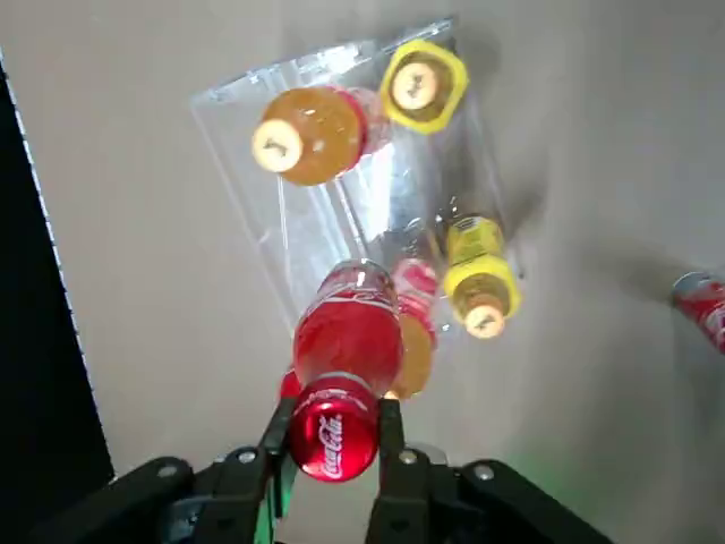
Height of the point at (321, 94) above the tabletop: 24.2 centimeters
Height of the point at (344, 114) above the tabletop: 23.9 centimeters
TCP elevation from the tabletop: 41.6 centimeters
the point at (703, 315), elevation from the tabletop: 7.1 centimeters
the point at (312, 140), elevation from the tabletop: 28.1 centimeters
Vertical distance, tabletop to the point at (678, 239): 0.0 centimeters
